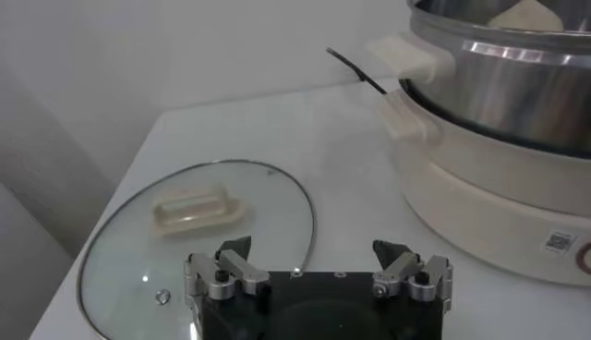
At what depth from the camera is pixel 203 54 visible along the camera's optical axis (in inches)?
23.94

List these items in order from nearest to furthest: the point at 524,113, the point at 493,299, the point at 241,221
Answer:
the point at 524,113, the point at 493,299, the point at 241,221

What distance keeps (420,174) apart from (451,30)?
150 mm

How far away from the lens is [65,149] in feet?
2.300

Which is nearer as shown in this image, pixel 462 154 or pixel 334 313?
pixel 334 313

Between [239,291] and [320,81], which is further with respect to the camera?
[320,81]

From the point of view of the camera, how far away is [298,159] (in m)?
0.491

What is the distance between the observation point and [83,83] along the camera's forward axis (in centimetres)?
61.7

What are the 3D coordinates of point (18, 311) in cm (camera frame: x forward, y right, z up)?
(57.1, -52.6, -26.5)

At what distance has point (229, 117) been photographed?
622 mm

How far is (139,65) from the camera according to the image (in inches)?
23.95

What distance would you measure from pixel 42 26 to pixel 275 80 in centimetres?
43.8

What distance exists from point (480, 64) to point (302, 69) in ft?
1.532

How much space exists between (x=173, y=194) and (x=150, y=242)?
0.256 feet

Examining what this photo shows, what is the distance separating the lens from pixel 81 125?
2.197 ft

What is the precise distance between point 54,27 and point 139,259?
48.7 cm

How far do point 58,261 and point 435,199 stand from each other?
2.626 feet

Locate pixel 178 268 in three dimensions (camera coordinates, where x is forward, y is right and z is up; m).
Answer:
(0.348, -0.136, -0.111)

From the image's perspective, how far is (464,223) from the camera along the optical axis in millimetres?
302

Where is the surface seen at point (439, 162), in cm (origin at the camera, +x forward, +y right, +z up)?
(29.7, 13.9, 0.9)

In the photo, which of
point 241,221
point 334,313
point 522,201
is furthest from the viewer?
point 241,221

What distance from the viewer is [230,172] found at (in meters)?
0.476
